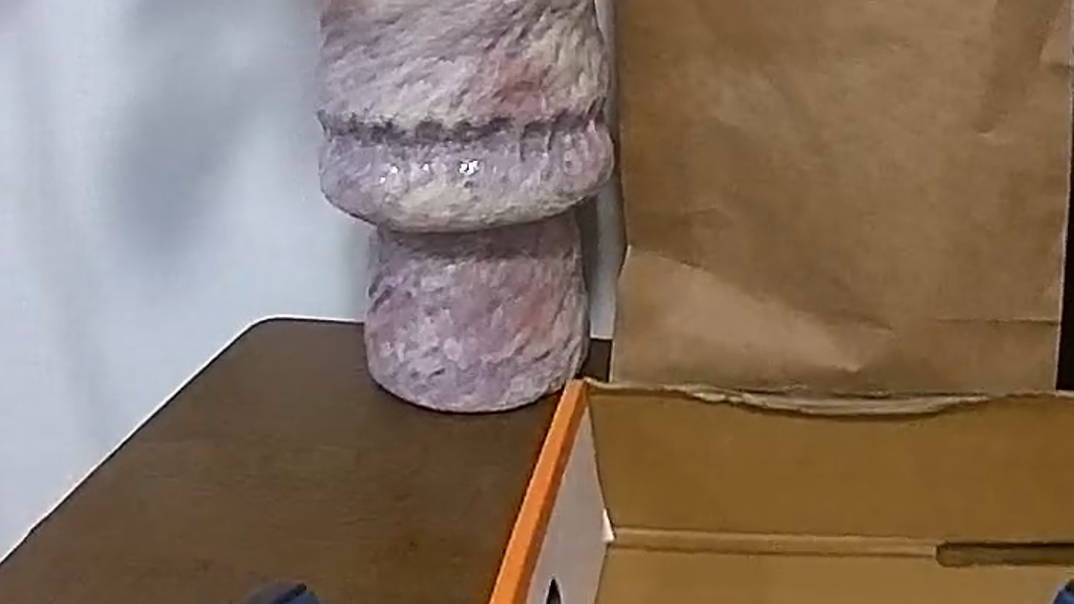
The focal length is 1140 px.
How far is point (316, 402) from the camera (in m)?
0.52
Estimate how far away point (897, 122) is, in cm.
47.0
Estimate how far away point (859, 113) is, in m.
0.47
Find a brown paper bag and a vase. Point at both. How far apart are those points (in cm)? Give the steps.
Brown paper bag: at (842, 0), depth ≈ 46.3 cm
Vase: at (463, 82), depth ≈ 43.8 cm
Gap across the image ≈ 15.9 cm
Depth gap = 46.3 - 43.8 = 2.5 cm
Straight-line distance = √(gap across the image² + depth gap²) = √(15.9² + 2.5²) = 16.1 cm
